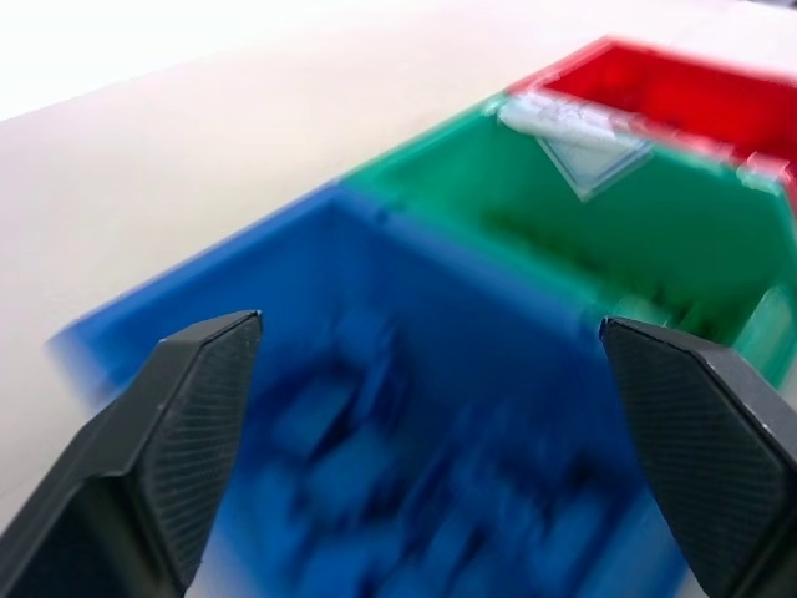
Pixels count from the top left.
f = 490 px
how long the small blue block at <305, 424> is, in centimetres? It measures roughly 3.4 cm.
